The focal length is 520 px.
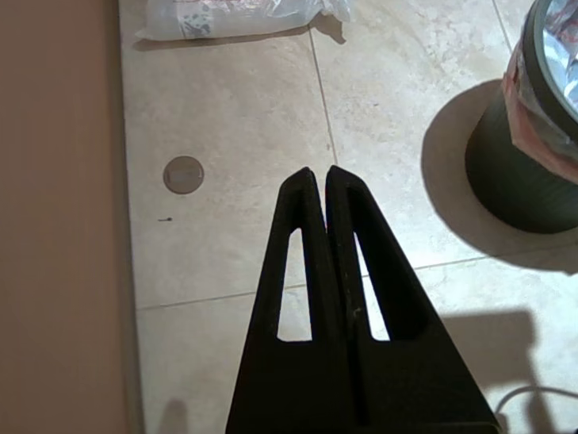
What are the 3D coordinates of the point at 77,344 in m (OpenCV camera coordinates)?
(-0.208, 0.125, 0.495)

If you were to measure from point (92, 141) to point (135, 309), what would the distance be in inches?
8.91

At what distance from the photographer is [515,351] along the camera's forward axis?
66.3 cm

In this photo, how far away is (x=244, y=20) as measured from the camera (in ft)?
2.493

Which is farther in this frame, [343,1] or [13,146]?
[343,1]

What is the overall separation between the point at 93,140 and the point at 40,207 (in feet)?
0.592

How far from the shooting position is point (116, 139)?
711 mm

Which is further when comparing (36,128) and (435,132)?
(435,132)

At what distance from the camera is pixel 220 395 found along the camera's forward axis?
0.648 metres

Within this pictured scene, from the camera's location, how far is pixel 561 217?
0.638 m

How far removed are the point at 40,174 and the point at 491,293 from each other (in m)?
0.562

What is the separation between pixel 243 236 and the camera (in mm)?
707

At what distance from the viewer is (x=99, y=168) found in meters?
0.635

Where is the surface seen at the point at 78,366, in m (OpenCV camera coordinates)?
(-0.206, 0.145, 0.492)

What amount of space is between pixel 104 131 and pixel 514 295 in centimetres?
58.5

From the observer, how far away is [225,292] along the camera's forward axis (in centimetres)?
68.4

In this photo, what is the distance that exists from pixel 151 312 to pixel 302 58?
440 millimetres

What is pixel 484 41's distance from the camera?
2.634ft

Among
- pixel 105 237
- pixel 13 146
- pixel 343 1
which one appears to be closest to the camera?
pixel 13 146

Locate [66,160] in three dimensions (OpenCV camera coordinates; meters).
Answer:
(-0.240, -0.061, 0.538)

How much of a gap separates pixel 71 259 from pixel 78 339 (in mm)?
80

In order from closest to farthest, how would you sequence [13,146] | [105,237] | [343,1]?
[13,146], [105,237], [343,1]

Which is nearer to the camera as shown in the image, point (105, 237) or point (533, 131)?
point (533, 131)
